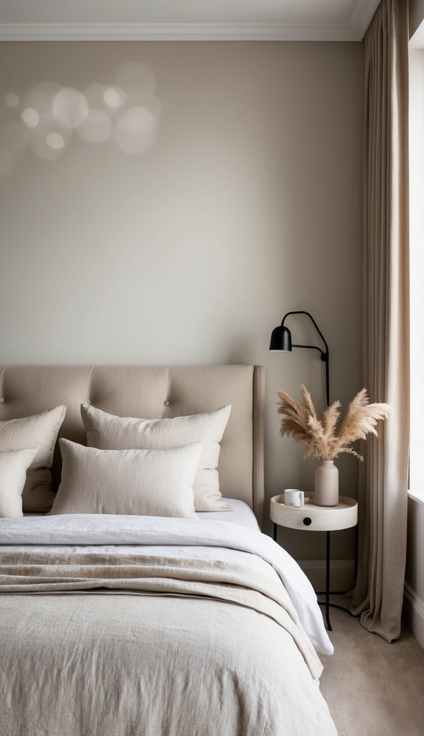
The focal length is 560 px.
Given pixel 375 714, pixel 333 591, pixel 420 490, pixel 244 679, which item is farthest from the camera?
pixel 333 591

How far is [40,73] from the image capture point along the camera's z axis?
9.65 ft

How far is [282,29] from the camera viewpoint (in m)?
2.89

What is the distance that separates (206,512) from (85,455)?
0.58 m

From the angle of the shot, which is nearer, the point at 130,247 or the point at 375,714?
the point at 375,714

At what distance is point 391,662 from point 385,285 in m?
1.54

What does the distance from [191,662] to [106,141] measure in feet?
8.37

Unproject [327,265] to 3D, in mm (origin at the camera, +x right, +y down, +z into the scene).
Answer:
(599, -532, 2941)

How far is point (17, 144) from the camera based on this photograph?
294 cm

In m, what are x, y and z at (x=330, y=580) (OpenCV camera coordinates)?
(0.61, 1.10, 2.92)

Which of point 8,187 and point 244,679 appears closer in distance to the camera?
point 244,679

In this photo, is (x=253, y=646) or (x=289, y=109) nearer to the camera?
(x=253, y=646)

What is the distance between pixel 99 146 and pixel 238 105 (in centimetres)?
75

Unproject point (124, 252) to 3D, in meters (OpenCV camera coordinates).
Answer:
(-0.46, -0.60, 2.95)

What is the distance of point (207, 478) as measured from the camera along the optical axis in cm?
254

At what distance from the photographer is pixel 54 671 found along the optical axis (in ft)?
4.00

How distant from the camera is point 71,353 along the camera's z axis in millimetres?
2951

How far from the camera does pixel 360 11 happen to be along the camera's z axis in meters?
2.74

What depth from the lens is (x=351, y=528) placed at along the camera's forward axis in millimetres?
2947

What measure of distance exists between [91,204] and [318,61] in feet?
4.57

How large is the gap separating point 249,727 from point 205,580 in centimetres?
39

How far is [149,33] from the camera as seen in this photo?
2.90m

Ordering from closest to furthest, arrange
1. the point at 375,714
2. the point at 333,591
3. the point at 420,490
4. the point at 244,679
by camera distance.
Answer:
the point at 244,679
the point at 375,714
the point at 420,490
the point at 333,591
